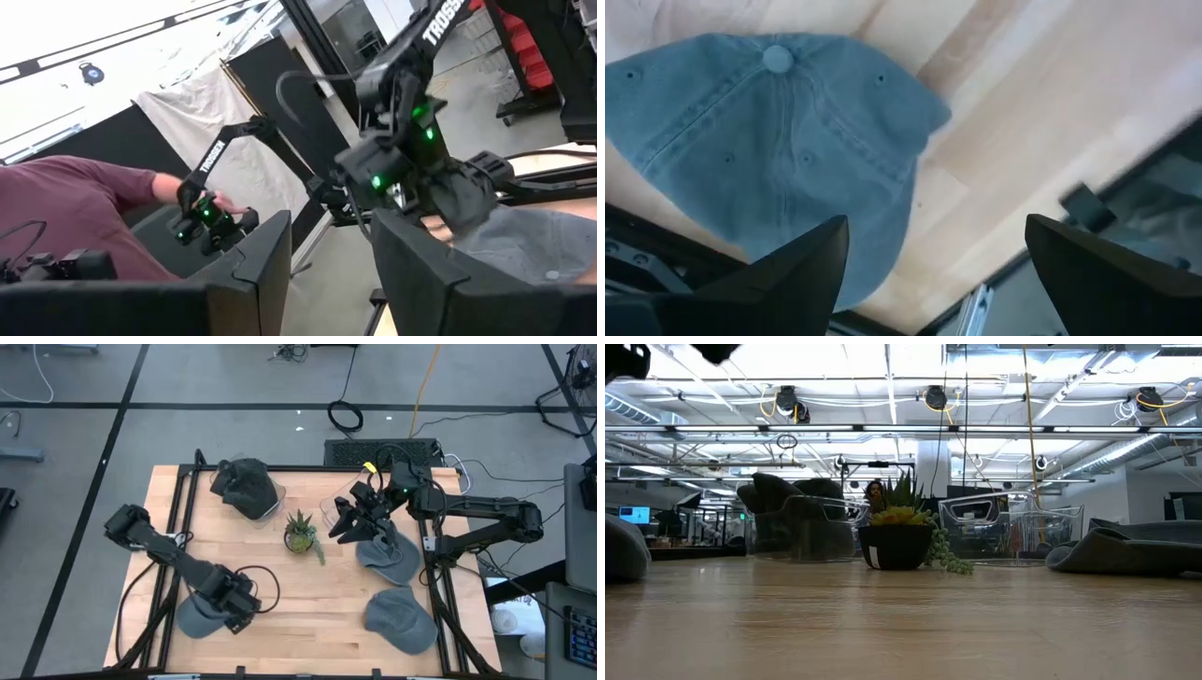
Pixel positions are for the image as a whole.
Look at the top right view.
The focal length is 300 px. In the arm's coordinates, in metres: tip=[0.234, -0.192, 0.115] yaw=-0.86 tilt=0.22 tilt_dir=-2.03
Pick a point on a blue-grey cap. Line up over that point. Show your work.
Blue-grey cap: pixel (782, 140)
Where the gripper would land: (913, 136)
Gap right in the image ≈ -0.076 m
Gap up in the image ≈ -0.003 m
Image right, in the arm's axes = (cos(yaw), sin(yaw)) = (cos(-0.86), sin(-0.86)) = (0.652, -0.758)
Image up, in the arm's axes = (-sin(yaw), cos(yaw)) = (0.758, 0.652)
Move = gap right × image right + gap up × image up = -0.076 × (0.652, -0.758) + (-0.003) × (0.758, 0.652) = (-0.052, 0.056) m
Target = tip + move = (0.234, -0.192) + (-0.052, 0.056) = (0.182, -0.136) m
Length of the move = √((-0.052)² + 0.056²) = 0.076 m
Lined up before the move (within 0.02 m)? 0.076 ≥ 0.02, so no
